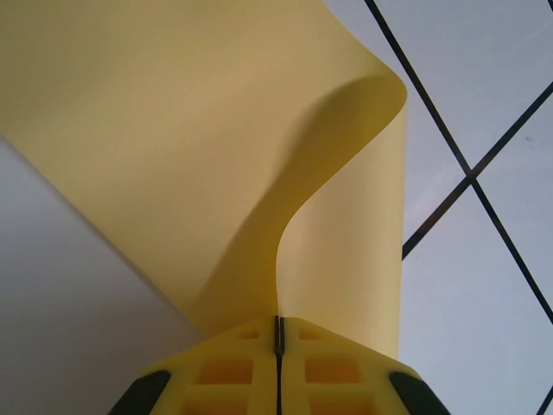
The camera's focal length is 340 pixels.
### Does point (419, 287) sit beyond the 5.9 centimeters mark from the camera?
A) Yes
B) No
A

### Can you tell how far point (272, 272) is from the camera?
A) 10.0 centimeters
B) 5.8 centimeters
A

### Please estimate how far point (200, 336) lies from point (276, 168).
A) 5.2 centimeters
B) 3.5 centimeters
A

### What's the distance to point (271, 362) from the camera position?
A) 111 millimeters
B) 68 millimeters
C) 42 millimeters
B

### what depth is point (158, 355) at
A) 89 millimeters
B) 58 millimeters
A

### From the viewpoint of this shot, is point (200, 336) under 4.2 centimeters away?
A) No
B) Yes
A

